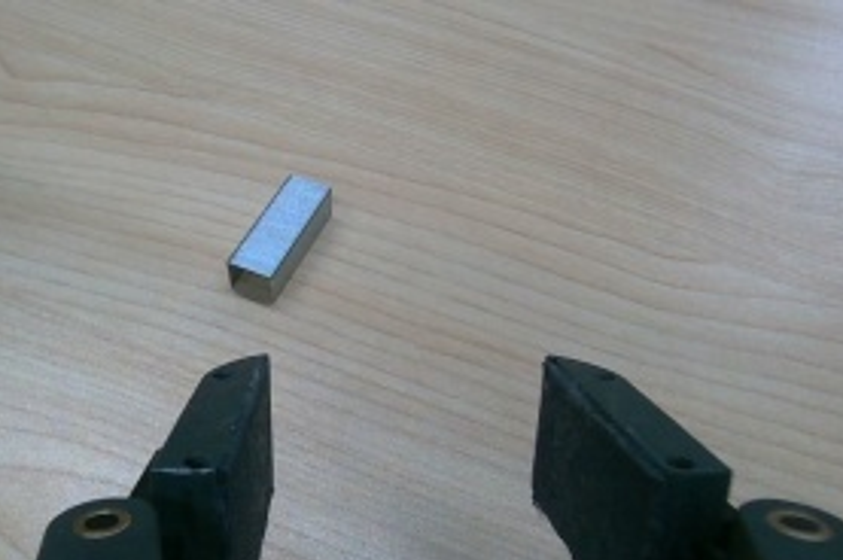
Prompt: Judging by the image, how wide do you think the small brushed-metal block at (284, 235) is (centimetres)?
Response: 1.5 cm.

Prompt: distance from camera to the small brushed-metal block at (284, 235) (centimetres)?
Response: 16.6 cm.

